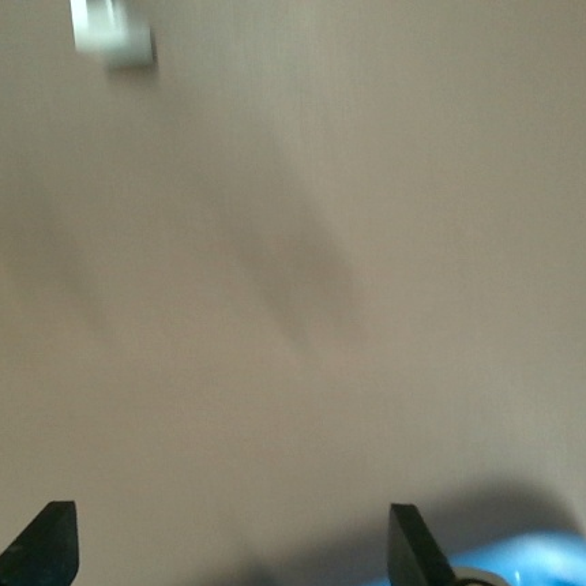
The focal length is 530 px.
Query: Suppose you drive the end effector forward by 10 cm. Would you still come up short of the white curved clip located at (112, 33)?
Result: no
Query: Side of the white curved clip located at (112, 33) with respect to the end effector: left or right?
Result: Left.
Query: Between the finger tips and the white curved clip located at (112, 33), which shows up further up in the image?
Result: The white curved clip located at (112, 33).
